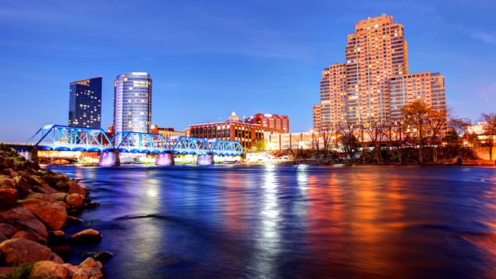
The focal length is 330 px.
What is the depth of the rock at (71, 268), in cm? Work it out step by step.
Edges: (63, 264), (72, 274)
Actual size ≈ 31.9 cm
Size in the image = sqrt((72 - 63)^2 + (274 - 264)^2) = 13 px
Distance from the camera = focal length * actual size / size in the image = 330 * 31.9 / 13 = 809.8 cm
